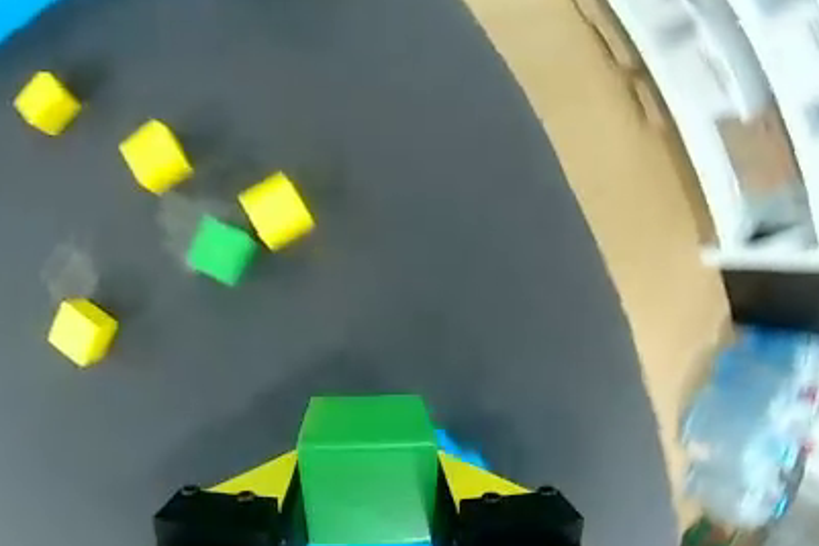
Query: Scanning this image right to left, as in Arabic, would you reach the green cube @ column 219, row 252 before or after the centre?
Result: after
Query: Is the green cube @ column 219, row 252 lost if only the left half of the frame is kept?
Result: no
Query: Relative to the yellow cube @ column 278, row 213, is the camera's pointing error a rightward one?
Result: yes
